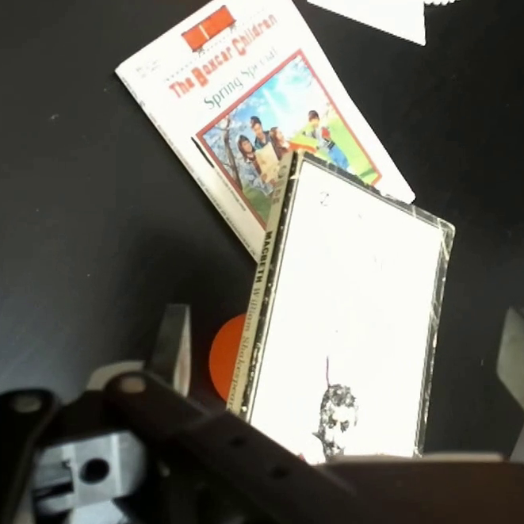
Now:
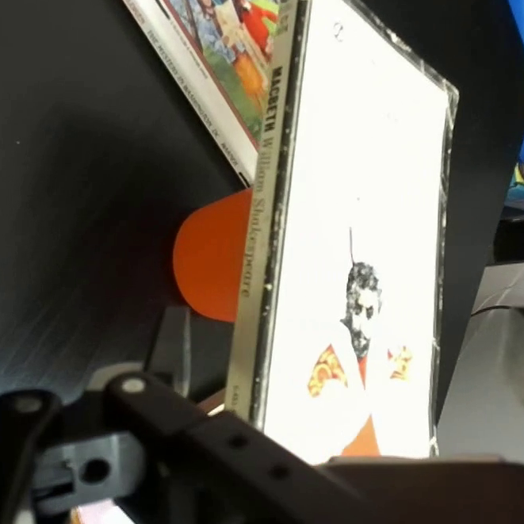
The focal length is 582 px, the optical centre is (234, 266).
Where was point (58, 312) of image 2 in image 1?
hidden
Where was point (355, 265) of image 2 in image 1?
[331, 387]
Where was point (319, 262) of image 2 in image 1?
[294, 386]
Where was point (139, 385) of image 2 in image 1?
on the gripper
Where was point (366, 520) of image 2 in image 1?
on the gripper
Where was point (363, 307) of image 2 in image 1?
[337, 422]
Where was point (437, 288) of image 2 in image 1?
[422, 402]
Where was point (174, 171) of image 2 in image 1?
[215, 286]
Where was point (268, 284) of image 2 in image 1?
[245, 405]
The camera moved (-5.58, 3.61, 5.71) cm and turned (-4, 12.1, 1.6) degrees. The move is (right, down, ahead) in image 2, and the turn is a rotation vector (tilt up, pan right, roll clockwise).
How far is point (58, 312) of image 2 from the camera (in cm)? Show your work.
In image 1: hidden, so can't triangulate
Depth by eye: about 23.6 cm
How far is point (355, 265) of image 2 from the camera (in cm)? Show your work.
In image 1: (331, 387)
Lens distortion: small
Corrected for the turn = (331, 387) rotated by (4, -12.1, -1.6) degrees = (209, 343)
Disparity in x = 209 - 355 = -146 px
Pixels from centre = 209 - 234 = -25 px
Depth = (focal length * move right - pixels from centre * move ahead) / disparity = (582 * (-5.58) - (-25) * 5.71) / (-146) = (-3247.56 - (-142.75)) / (-146) = -3104.81 / (-146) = 21.3 cm
